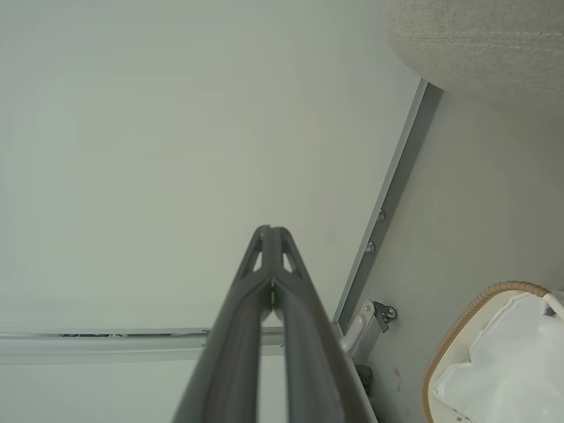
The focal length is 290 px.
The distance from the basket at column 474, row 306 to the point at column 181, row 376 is 66.4 centimeters.
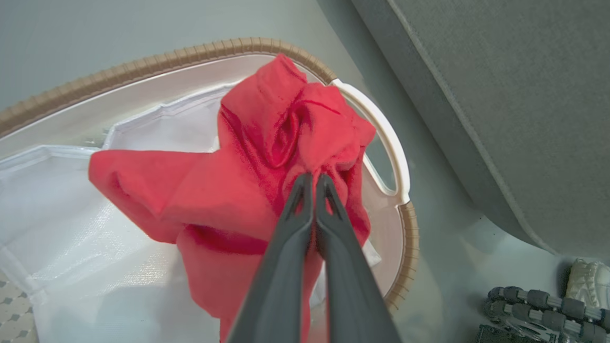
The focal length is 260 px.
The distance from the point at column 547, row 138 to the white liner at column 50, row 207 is 42.4 centimeters.
